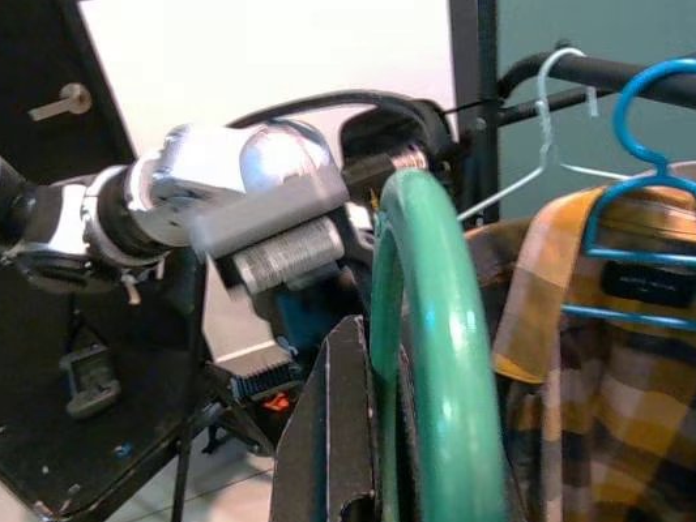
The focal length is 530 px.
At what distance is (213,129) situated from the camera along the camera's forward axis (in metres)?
0.277

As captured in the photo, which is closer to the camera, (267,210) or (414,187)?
(414,187)

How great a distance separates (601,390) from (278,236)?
0.765 feet

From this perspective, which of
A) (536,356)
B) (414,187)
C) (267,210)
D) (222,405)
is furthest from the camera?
(222,405)

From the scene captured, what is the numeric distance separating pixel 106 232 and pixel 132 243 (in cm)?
1.7

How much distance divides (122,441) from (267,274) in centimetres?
85.8

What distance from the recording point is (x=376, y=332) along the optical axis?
82 mm

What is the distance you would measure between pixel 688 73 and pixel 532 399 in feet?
0.677

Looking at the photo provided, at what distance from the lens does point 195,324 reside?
0.875 m

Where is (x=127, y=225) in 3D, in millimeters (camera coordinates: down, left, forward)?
(-22, 136, 325)

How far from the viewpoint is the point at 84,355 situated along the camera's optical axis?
105.9 cm

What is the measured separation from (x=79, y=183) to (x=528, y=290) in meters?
0.287

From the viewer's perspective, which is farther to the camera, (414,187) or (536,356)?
(536,356)

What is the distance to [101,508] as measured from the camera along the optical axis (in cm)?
84.1

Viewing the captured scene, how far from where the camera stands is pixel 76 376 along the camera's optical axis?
3.327ft

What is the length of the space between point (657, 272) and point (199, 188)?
248mm

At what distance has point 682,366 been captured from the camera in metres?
0.296

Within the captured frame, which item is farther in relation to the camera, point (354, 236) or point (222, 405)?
point (222, 405)

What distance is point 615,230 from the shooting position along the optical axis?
0.970 ft

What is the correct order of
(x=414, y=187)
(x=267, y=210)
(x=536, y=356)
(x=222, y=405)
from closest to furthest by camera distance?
(x=414, y=187) → (x=267, y=210) → (x=536, y=356) → (x=222, y=405)

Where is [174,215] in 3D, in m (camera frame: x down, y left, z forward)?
(-0.026, 0.100, 0.303)

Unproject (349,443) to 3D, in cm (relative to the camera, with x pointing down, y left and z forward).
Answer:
(2.4, 0.0, 7.0)

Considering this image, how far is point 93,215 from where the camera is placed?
1.092 feet
